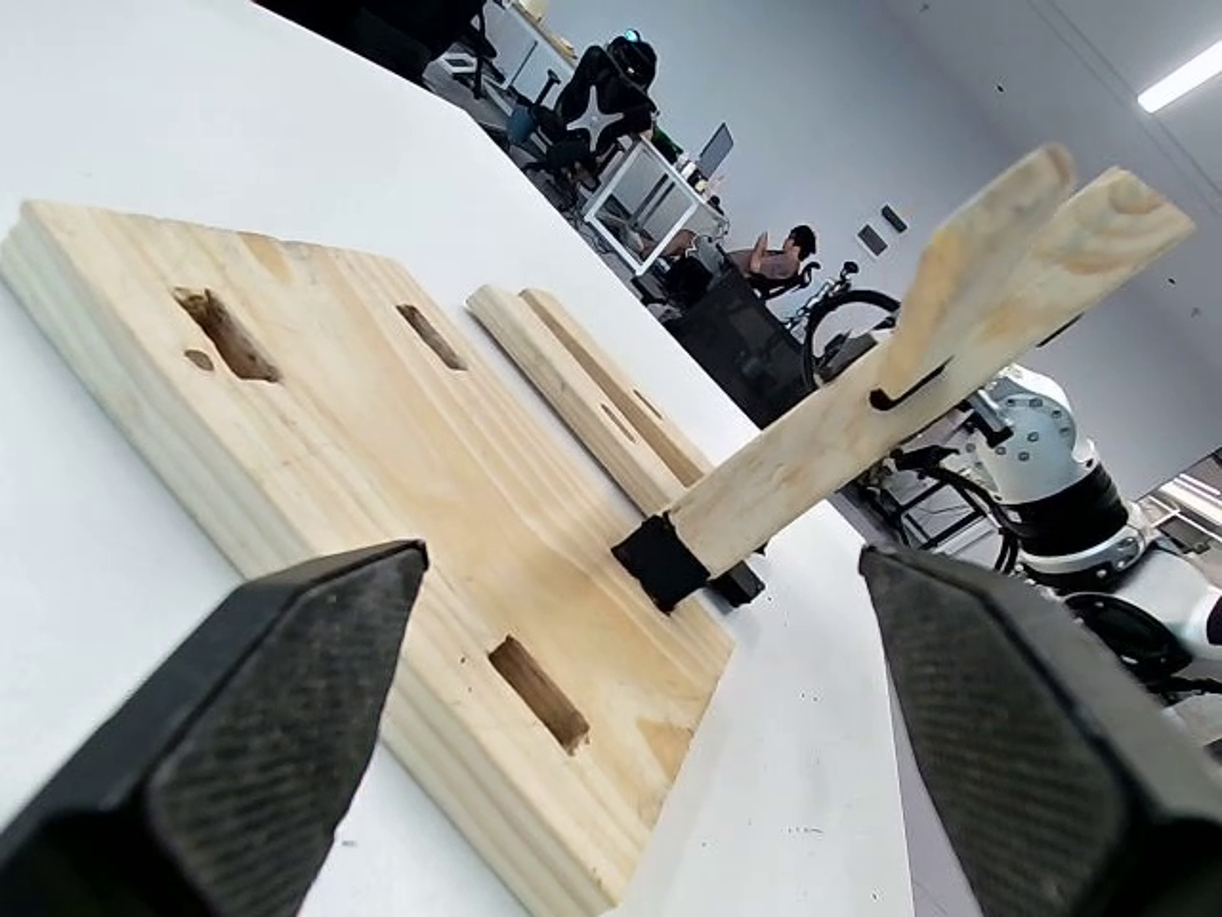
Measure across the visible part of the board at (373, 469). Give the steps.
True size ≈ 23.6 cm
Edges: (160, 220), (660, 805)
Size in pixels = √((660 - 160)² + (805 - 220)²) = 770 px
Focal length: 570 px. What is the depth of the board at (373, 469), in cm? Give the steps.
Distance = focal length · true size / size in pixels = 570 · 23.6 / 770 = 17.5 cm
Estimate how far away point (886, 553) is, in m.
0.091
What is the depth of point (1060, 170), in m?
0.161
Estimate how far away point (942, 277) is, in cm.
18.2
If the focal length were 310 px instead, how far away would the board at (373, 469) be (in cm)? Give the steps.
Distance = focal length · true size / size in pixels = 310 · 23.6 / 770 = 9.5 cm
